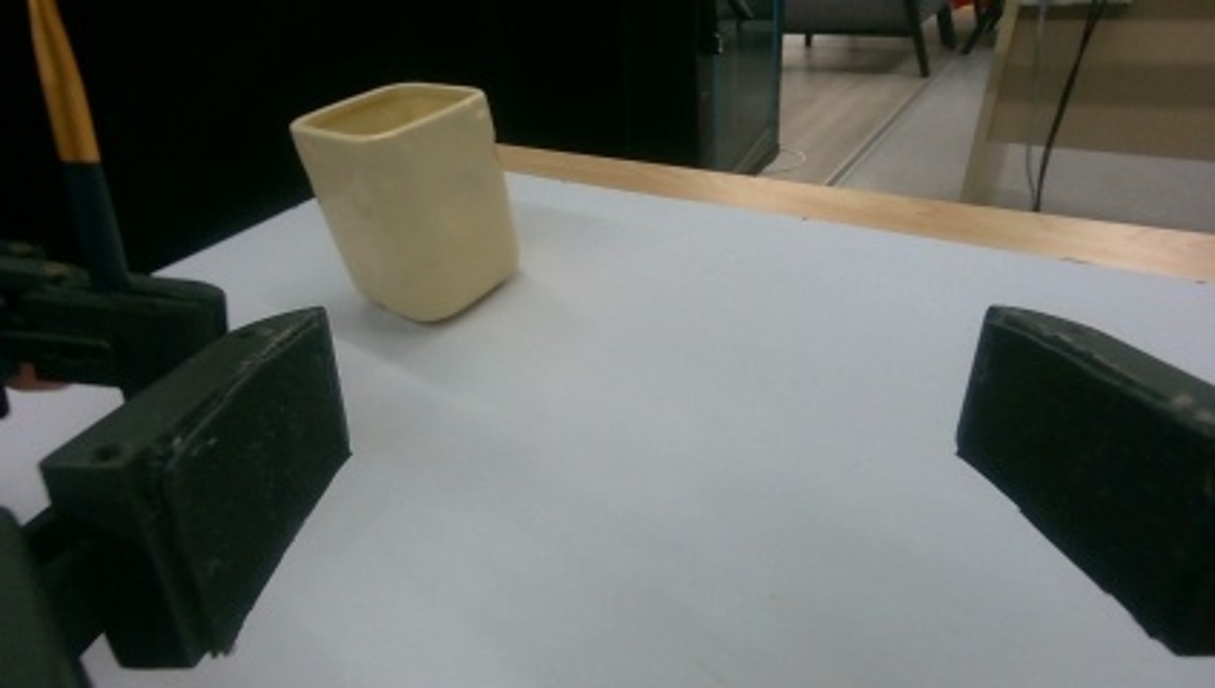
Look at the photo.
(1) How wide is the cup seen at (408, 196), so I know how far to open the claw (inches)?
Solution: approximately 4.1 inches
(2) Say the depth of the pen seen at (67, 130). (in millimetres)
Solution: approximately 147 millimetres
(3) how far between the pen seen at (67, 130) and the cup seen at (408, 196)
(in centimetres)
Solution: approximately 16.2 centimetres
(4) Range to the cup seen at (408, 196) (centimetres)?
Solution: approximately 30.5 centimetres
